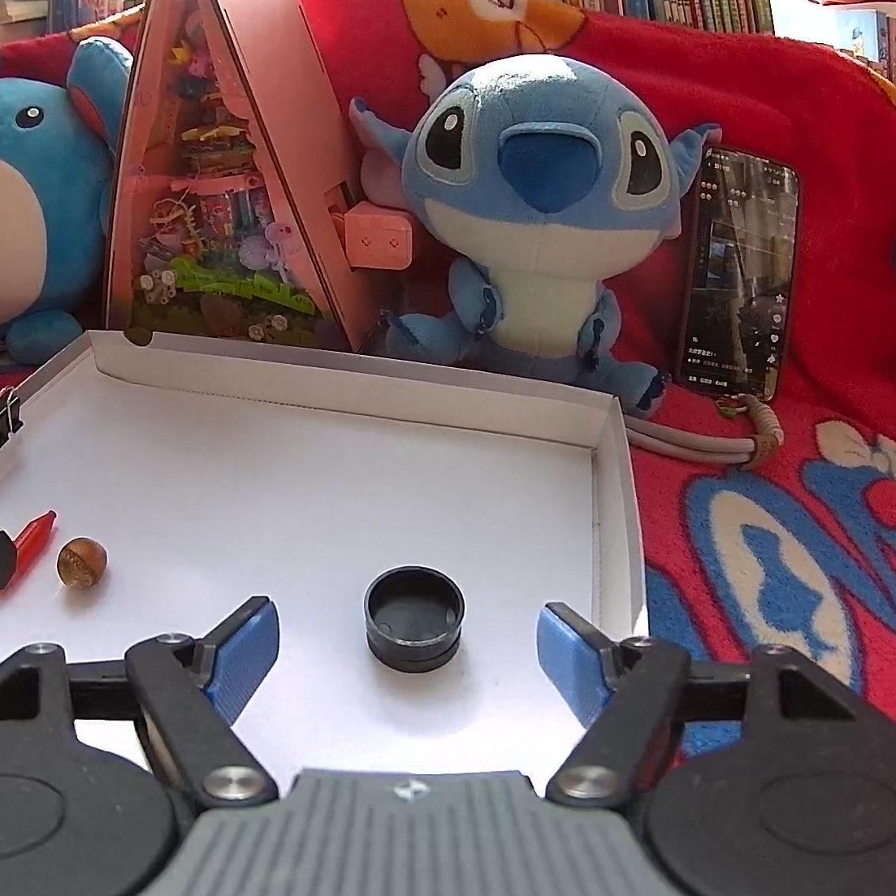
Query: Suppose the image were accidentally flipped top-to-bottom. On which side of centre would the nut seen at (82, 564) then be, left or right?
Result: Left
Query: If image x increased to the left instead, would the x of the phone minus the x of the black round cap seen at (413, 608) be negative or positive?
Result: Negative
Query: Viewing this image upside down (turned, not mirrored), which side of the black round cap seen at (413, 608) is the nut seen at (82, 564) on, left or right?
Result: Right
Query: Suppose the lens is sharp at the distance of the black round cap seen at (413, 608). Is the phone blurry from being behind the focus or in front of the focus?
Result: Behind the focus
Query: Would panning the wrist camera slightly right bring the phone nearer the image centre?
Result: Yes
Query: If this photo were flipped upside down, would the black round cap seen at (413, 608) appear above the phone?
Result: Yes
